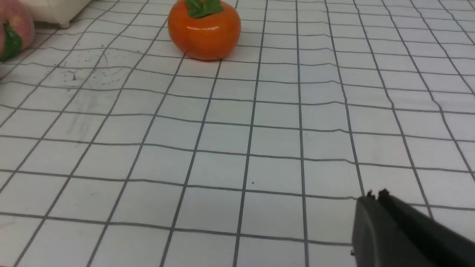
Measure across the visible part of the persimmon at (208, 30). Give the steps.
Real span ≈ 8.3 cm
Edge pixels: (168, 30), (240, 30)
Apparent span = 240 - 168 = 72 px
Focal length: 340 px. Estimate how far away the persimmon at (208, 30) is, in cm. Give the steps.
Distance = focal length × real span / apparent span = 340 × 8.3 / 72 = 39.2 cm
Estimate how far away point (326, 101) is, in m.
0.356
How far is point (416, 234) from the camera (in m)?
0.086
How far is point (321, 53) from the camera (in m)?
0.428
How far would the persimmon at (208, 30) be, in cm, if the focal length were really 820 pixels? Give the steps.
Distance = focal length × real span / apparent span = 820 × 8.3 / 72 = 94.5 cm
